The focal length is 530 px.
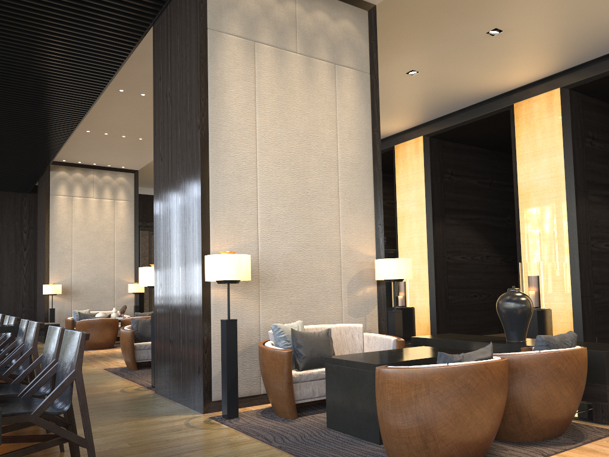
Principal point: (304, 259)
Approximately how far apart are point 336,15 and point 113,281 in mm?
9272

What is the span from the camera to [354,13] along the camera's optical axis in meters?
5.72

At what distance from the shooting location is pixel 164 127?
536 centimetres

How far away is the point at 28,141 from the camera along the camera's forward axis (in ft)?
32.4

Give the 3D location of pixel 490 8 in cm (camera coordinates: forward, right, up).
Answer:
(639, 225, 305)

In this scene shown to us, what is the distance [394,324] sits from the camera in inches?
209

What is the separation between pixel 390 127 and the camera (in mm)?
10958

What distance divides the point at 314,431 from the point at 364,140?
320cm

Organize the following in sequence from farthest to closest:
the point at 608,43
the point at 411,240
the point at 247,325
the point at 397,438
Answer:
1. the point at 411,240
2. the point at 608,43
3. the point at 247,325
4. the point at 397,438

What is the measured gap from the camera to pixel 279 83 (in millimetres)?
5113

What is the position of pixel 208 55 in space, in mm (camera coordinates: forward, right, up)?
(4708, -859, 1824)

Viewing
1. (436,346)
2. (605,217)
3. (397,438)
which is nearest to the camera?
(397,438)

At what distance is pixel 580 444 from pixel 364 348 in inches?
84.6

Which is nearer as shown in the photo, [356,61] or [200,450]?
[200,450]

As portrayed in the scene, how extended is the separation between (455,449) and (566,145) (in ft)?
23.0

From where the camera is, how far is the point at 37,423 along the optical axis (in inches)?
96.7

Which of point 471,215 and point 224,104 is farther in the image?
point 471,215

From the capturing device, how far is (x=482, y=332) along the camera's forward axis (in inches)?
446

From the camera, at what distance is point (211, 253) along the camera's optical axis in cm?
460

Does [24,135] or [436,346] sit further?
[24,135]

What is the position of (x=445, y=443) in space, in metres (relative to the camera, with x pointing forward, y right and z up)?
(2.84, 0.76, -0.99)

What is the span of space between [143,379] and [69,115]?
4.68 metres

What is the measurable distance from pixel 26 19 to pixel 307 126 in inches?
126
